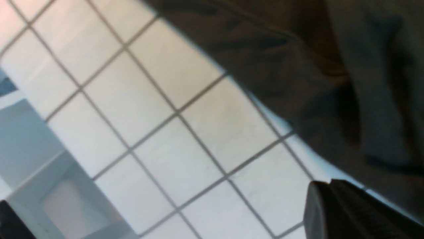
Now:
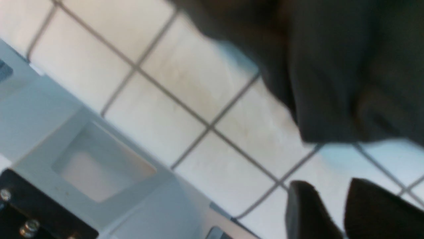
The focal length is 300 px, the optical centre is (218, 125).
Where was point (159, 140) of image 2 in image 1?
[133, 210]
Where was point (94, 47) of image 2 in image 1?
[101, 128]
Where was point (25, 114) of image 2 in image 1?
[28, 136]
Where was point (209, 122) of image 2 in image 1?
[177, 206]
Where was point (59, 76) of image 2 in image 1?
[67, 142]
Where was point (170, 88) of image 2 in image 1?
[152, 173]
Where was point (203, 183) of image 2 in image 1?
out of view
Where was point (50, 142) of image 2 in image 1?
[43, 175]
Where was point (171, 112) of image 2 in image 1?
[149, 191]
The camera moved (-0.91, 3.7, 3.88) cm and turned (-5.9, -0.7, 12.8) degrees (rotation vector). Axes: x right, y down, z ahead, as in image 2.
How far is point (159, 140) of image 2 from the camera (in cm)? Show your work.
In image 1: (133, 210)
Lens distortion: small
Without the rotation = (133, 210) rotated by (5.9, 0.7, -12.8) degrees = (156, 193)
Parallax in y = 193 - 140 = 53 px
Pixels from centre = 193 - 125 = 68 px
Depth = (focal length * move down - pixels from centre * move ahead) / parallax = (300 * 3.7 - 68 * 3.88) / 53 = (1110 - 263.84) / 53 = 846.16 / 53 = 16.0 cm
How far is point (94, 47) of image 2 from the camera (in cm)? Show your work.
In image 1: (101, 128)
Lens distortion: small
Without the rotation = (101, 128) rotated by (5.9, 0.7, -12.8) degrees = (105, 123)
Parallax in y = 123 - 47 = 76 px
Pixels from centre = 123 - 125 = -2 px
Depth = (focal length * move down - pixels from centre * move ahead) / parallax = (300 * 3.7 - (-2) * 3.88) / 76 = (1110 - (-7.76)) / 76 = 1117.76 / 76 = 14.7 cm
